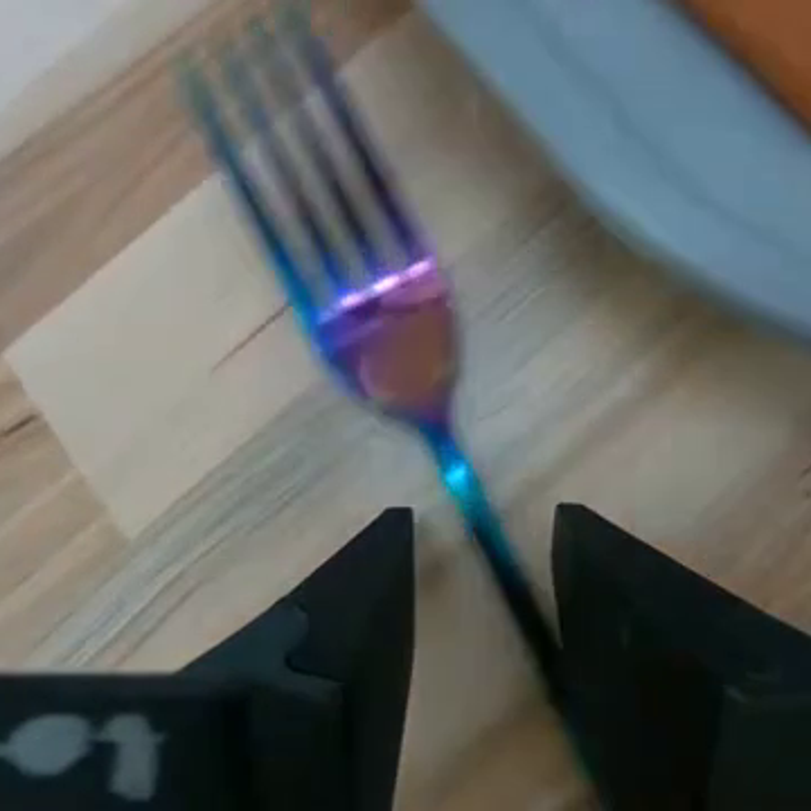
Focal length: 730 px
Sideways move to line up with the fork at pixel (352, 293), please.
left by 2.2 cm

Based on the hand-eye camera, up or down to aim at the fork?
up

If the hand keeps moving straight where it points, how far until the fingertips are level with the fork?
2.4 cm

